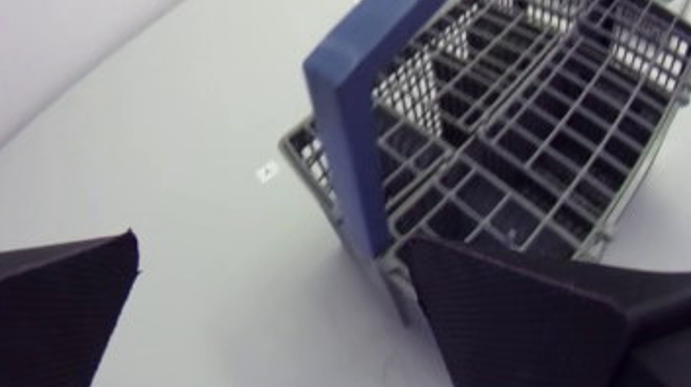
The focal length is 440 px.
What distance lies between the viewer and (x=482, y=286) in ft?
0.275

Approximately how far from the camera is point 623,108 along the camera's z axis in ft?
0.585

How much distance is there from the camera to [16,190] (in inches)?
17.72

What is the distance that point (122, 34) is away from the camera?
0.558m

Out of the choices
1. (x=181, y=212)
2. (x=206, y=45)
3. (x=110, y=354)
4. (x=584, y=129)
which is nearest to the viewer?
(x=584, y=129)

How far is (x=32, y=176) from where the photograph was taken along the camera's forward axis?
455 millimetres

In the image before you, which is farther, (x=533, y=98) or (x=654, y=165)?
(x=654, y=165)

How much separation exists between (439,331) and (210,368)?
0.773 feet

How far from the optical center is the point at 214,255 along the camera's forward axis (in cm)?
33.8

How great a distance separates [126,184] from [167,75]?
0.517ft

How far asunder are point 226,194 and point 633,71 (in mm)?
314

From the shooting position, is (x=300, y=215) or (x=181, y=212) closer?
(x=300, y=215)

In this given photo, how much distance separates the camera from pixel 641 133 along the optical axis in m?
0.177

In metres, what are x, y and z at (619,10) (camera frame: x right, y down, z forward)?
(0.164, -0.096, 0.206)

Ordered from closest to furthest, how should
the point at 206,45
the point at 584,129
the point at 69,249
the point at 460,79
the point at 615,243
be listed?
the point at 69,249, the point at 584,129, the point at 460,79, the point at 615,243, the point at 206,45

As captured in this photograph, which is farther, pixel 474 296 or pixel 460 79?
pixel 460 79

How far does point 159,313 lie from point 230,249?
0.078 meters

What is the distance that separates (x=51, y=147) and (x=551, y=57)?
553 mm

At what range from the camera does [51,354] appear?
6.5 cm

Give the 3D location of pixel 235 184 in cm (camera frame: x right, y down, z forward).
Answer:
(-9.3, -0.7, 37.0)

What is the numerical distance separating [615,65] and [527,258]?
0.564 ft

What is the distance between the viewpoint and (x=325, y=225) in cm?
32.9

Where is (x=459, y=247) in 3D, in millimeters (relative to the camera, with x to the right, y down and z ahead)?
(25, 12, 96)
